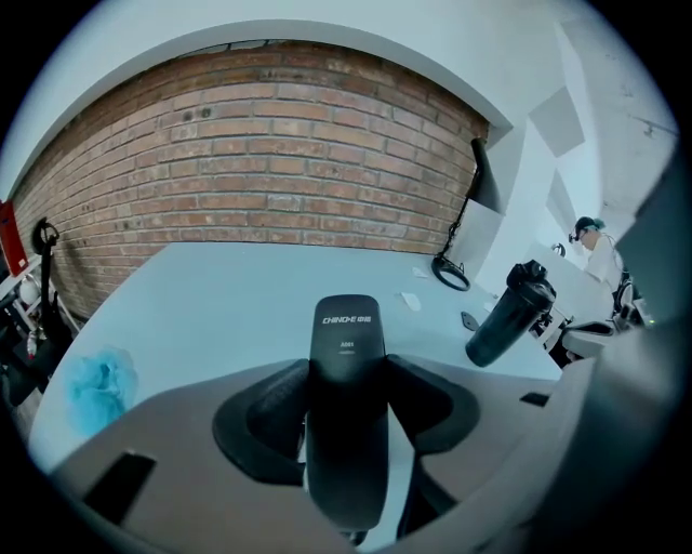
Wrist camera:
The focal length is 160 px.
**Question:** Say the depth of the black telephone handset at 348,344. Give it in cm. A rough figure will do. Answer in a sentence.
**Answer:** From the viewpoint of this photo, the black telephone handset at 348,344 is 11 centimeters away.

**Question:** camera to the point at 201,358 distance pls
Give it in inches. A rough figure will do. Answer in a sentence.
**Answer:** In this image, the depth of the point at 201,358 is roughly 7 inches.

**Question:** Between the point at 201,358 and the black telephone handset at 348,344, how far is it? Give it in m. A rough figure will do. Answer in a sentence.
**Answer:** The distance from the black telephone handset at 348,344 to the point at 201,358 is 0.25 meters.

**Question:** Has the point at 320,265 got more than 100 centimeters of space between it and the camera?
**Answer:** No.

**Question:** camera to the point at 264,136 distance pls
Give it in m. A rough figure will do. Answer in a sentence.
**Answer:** Seen from the camera, the point at 264,136 lies at a depth of 0.37 meters.

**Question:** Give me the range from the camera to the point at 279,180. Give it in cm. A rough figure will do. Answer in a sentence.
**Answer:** In camera coordinates, the point at 279,180 has a depth of 45 centimeters.

